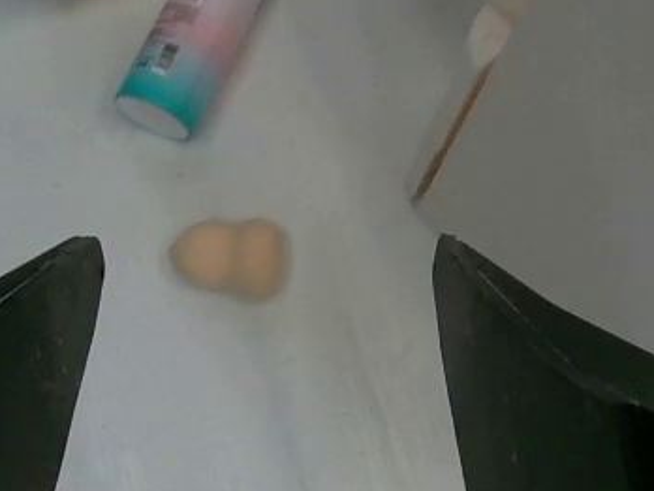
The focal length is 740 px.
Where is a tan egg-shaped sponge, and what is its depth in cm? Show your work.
Position in the image: (232, 258)
Endpoints: (171, 261), (286, 261)
Span in pixels = 286 - 171 = 115 px
Real span ≈ 5.6 cm
Depth = focal length * real span / span in pixels = 740 * 5.6 / 115 = 36.0 cm
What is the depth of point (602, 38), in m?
0.186
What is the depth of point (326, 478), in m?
0.344
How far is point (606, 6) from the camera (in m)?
0.178
